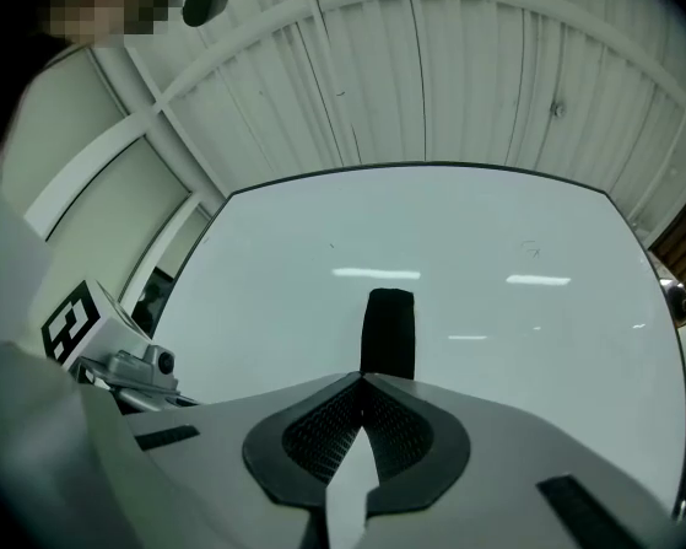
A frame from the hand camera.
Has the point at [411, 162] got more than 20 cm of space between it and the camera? yes
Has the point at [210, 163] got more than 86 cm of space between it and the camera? yes
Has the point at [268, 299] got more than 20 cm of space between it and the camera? yes
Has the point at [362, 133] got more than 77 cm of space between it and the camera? yes
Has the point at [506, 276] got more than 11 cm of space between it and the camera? yes
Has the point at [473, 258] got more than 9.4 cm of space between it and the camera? yes
